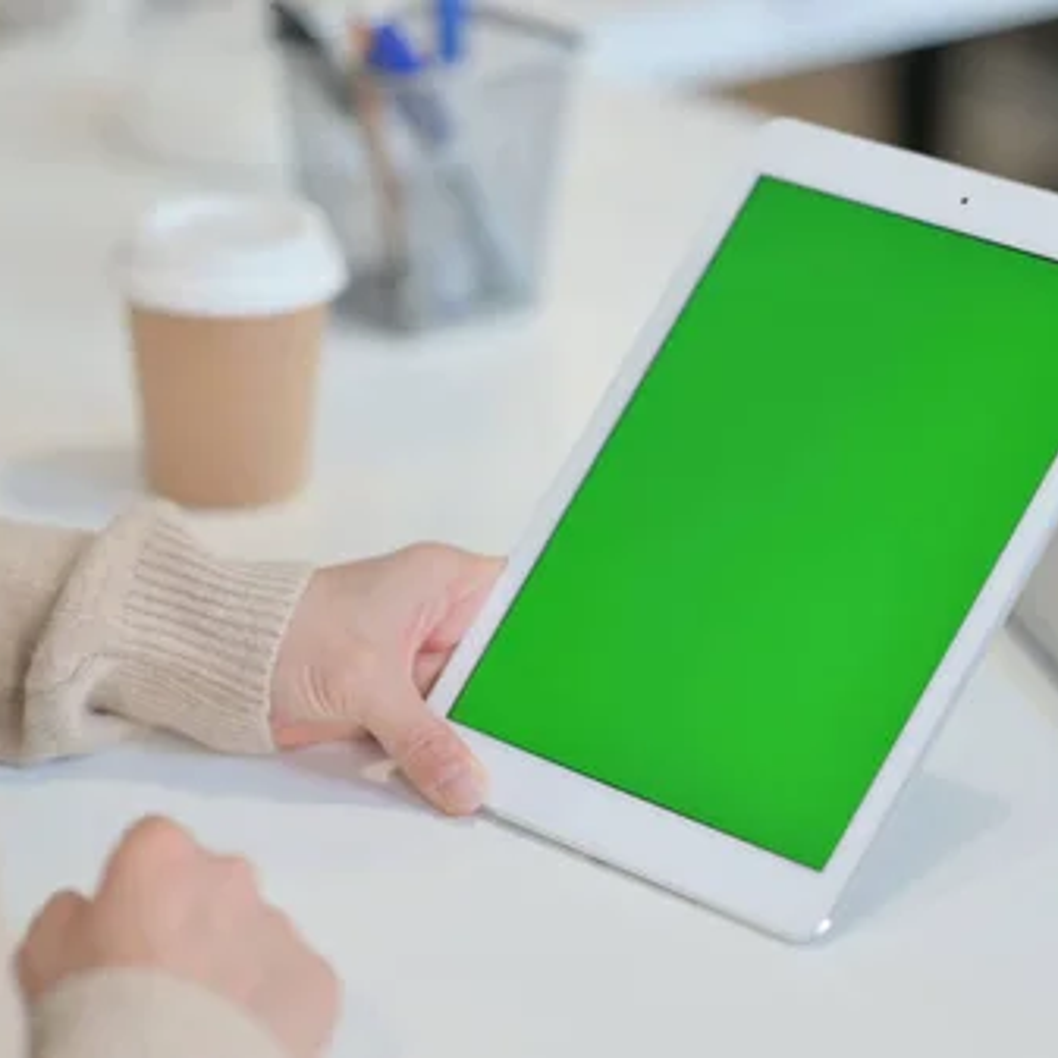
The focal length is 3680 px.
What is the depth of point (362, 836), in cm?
115.3
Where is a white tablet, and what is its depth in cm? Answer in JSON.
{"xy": [805, 519], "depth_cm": 117.8}
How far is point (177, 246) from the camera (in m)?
1.339
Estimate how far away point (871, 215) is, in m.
1.200
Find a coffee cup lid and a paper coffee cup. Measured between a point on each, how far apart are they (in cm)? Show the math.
Coffee cup lid: pixel (233, 255), depth ≈ 133.0 cm
Paper coffee cup: pixel (230, 343), depth ≈ 133.7 cm
Offset across the image ≈ 3.1 cm
Depth offset = 133.7 − 133.0 = 0.7 cm
Straight-line distance = √(offset across the image² + depth offset²) = √(3.1² + 0.7²) = 3.2 cm
